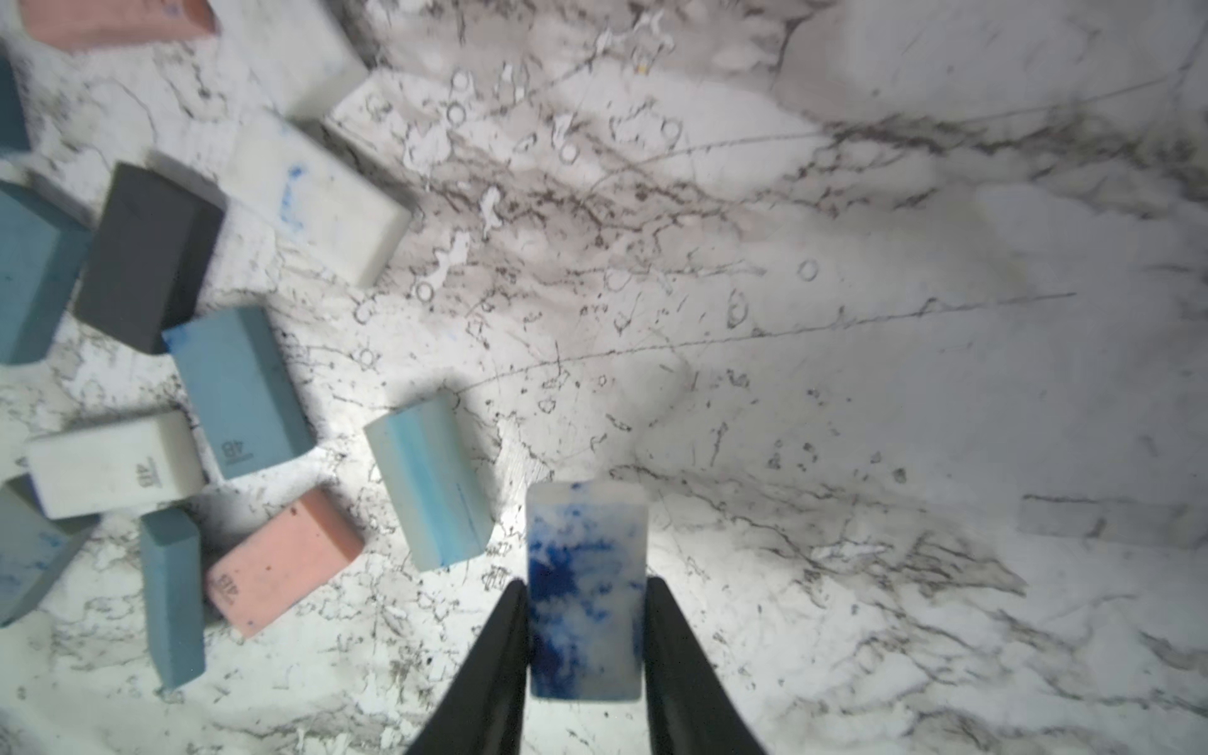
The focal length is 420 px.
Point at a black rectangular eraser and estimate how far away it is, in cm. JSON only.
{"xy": [157, 234], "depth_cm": 11.9}
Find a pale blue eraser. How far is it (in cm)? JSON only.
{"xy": [430, 478], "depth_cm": 12.1}
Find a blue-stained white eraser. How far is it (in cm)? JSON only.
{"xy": [589, 520], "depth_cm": 8.1}
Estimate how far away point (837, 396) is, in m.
0.128
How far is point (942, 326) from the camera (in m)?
0.124
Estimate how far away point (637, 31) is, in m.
0.116
